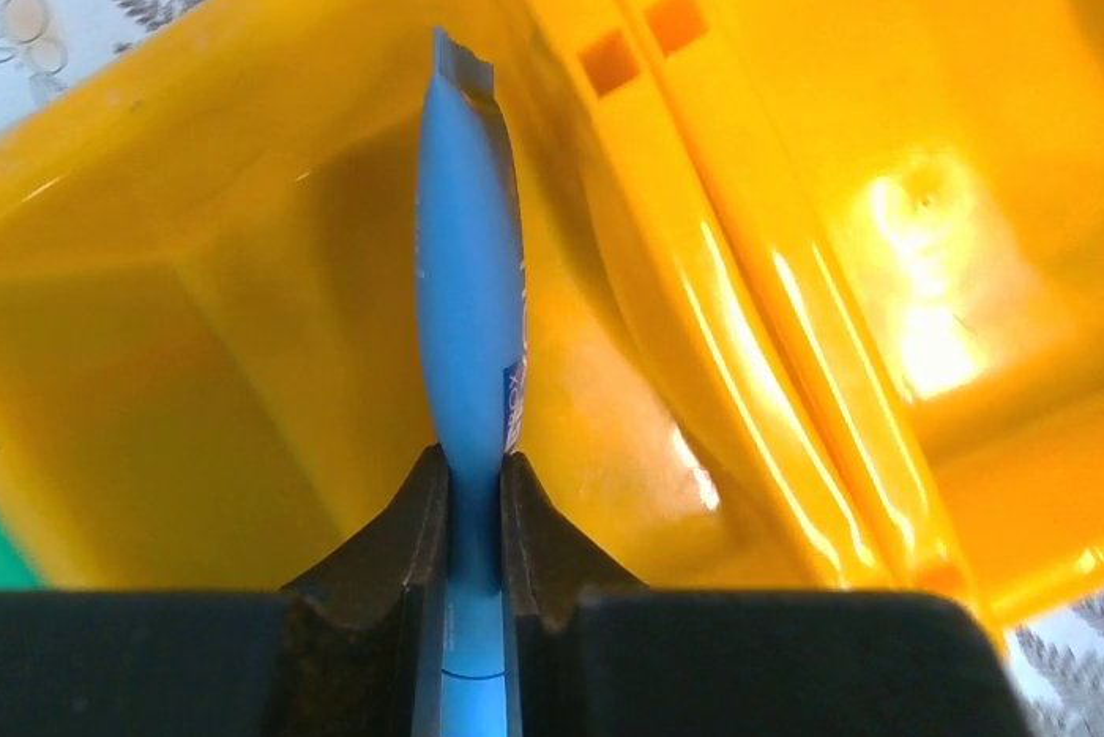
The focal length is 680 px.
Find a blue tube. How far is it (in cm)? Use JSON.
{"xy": [469, 235], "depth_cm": 11.7}
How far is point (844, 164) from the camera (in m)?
0.159
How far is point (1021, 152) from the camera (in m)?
0.156
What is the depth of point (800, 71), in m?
0.155
